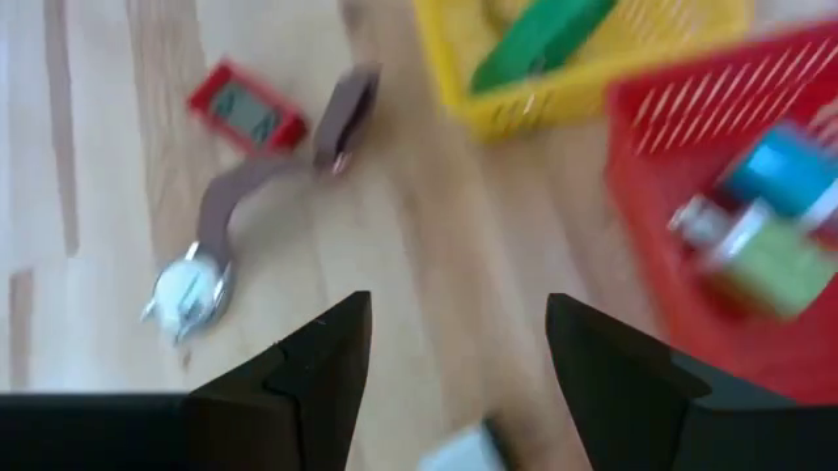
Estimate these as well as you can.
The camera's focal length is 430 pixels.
To grasp the watch at (x=210, y=283), the jaws have to slide left.
The along-axis distance from the fingertips to the watch at (x=210, y=283) works out to 3.6 inches.
